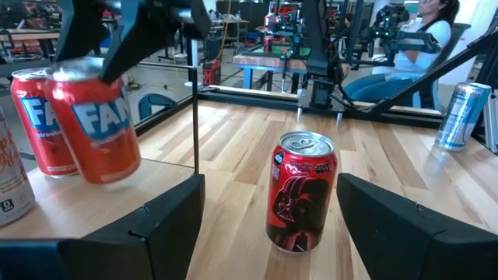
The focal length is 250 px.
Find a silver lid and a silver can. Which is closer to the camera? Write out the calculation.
Silver lid: pixel (305, 143), depth ~ 24.7 cm
Silver can: pixel (471, 93), depth ~ 47.5 cm
Compare the depths: 24.7 < 47.5
Closer to the camera: silver lid
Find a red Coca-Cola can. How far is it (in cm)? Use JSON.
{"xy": [303, 159], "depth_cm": 22.7}
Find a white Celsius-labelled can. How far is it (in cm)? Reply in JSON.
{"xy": [16, 190], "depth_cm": 24.1}
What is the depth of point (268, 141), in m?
0.53
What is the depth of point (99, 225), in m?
0.24
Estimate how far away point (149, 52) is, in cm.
24.8
